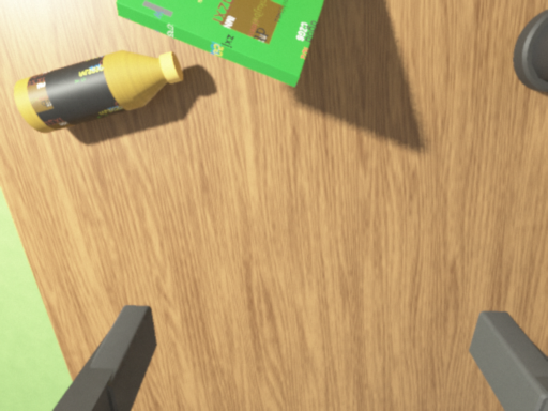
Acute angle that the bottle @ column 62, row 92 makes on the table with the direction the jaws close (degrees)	15°
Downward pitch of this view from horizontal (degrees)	71°
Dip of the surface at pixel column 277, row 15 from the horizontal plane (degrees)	42°
